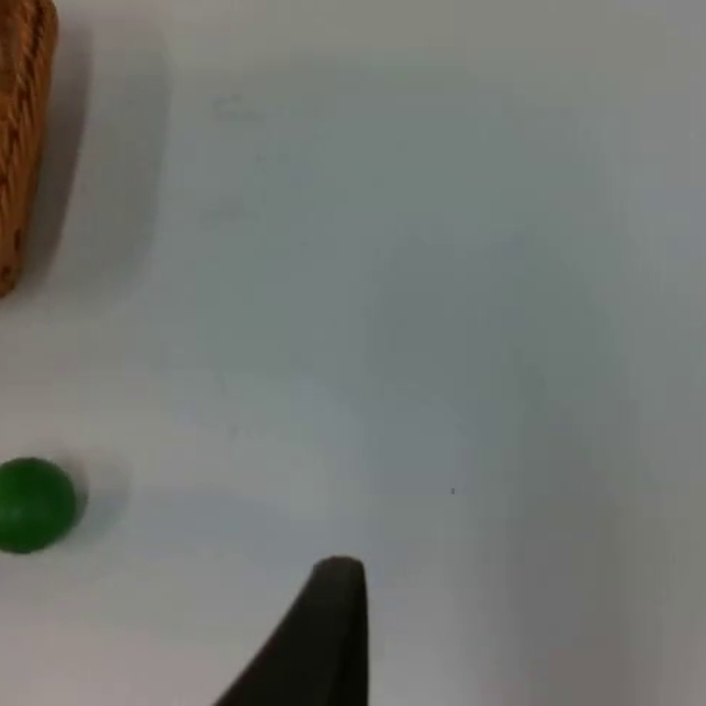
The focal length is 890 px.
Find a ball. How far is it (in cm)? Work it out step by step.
Location: (27, 506)
Endpoints: (30, 458), (30, 552)
Span in the image = 552 - 458 = 94 px
Real span: about 4.3 cm
Distance from the camera = focal length * real span / span in the image = 890 * 4.3 / 94 = 40.7 cm
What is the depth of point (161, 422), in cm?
45.0
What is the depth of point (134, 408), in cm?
45.4
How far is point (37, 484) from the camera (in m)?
0.41
